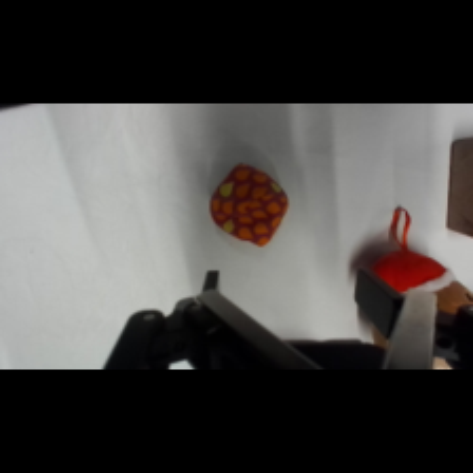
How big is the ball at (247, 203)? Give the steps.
Real span ≈ 6.0 cm
Opposite edges: (217, 185), (279, 222)
Apparent span = √((279 - 217)² + (222 - 185)²) = 72 px
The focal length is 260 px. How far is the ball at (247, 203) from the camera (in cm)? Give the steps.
Depth = focal length × real span / apparent span = 260 × 6.0 / 72 = 21.7 cm
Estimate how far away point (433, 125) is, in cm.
23.6
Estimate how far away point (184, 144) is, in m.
0.24
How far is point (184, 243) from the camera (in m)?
0.27
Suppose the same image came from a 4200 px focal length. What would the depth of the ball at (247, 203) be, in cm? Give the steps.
Depth = focal length × real span / apparent span = 4200 × 6.0 / 72 = 350.0 cm
